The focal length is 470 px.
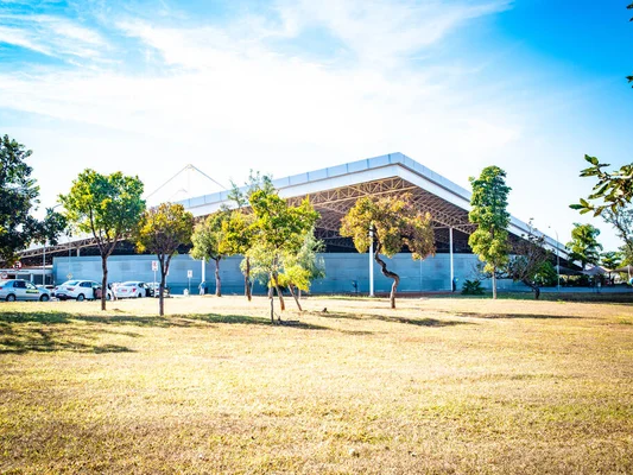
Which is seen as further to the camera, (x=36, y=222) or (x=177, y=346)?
(x=36, y=222)

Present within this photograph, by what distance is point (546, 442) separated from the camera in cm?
550

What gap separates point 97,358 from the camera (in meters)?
10.6

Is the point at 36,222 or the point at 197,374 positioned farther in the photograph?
the point at 36,222

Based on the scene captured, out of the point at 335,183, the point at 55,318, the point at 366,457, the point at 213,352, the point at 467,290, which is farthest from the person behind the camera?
the point at 467,290

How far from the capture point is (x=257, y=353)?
11.8 metres

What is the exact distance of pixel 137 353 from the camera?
1141 centimetres

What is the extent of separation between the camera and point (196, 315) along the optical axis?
72.5ft

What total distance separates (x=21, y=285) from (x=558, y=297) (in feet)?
151

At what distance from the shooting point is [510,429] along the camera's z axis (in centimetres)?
589

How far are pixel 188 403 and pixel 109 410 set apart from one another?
3.48 ft

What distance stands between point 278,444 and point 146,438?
5.08 ft

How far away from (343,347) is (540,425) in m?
7.27

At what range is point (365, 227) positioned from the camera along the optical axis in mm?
26237

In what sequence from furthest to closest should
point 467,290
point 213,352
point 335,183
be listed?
point 467,290 → point 335,183 → point 213,352

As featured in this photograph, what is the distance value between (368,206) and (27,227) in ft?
55.2

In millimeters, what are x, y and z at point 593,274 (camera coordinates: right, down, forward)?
(37177, 5027, 62968)

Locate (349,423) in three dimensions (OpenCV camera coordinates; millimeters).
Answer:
(428, 2400, 6013)

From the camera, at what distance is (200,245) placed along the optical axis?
134 ft

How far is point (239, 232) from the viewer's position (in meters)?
20.5

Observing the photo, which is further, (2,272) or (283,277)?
(2,272)

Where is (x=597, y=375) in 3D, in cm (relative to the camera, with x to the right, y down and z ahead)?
(561, 276, 934)

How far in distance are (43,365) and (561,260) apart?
222 feet
